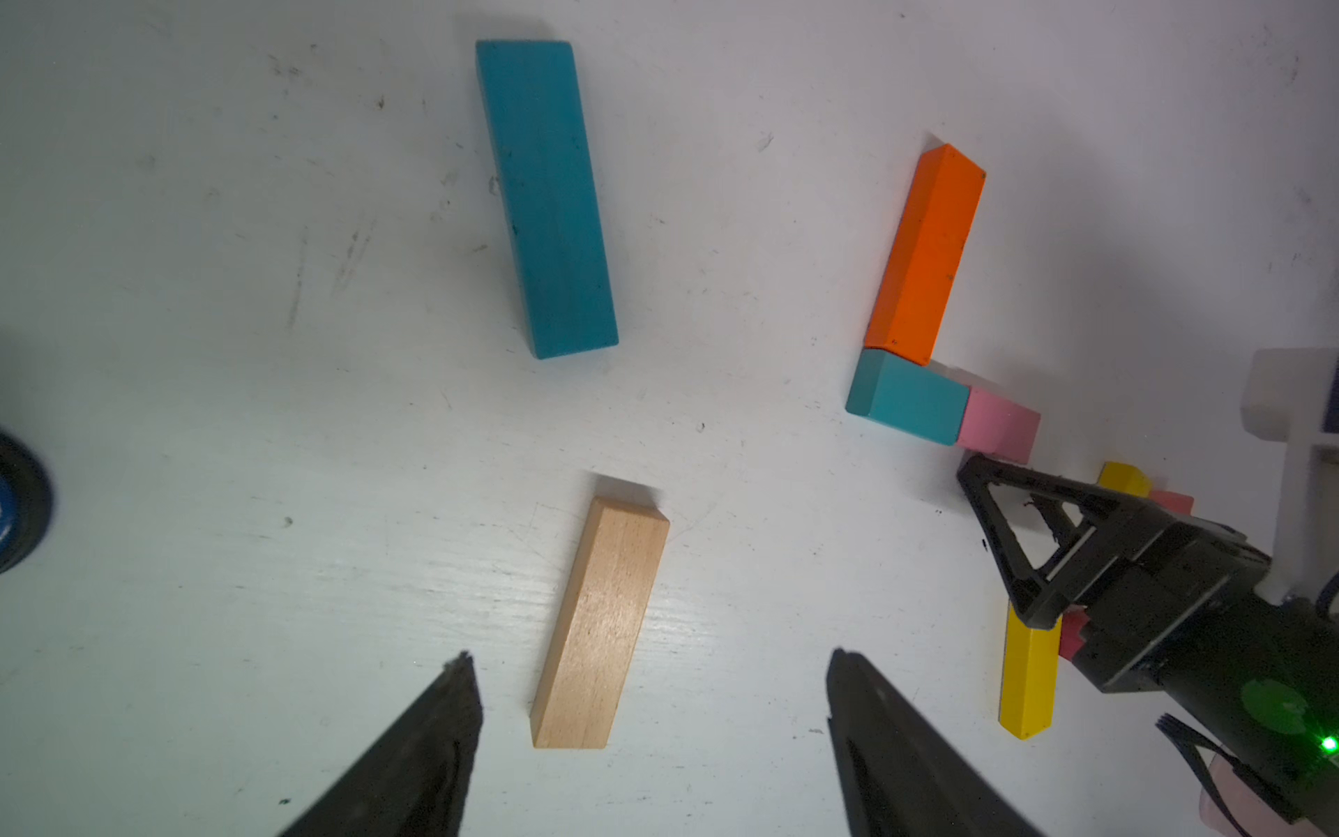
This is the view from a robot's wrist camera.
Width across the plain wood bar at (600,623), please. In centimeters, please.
I'd estimate 3.2 centimeters.
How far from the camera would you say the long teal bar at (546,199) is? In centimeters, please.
Approximately 14.9 centimeters.
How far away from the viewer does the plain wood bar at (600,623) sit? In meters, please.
The camera is 0.176 meters from the plain wood bar at (600,623).
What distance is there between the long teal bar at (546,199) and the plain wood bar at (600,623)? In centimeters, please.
My estimate is 14.0 centimeters.
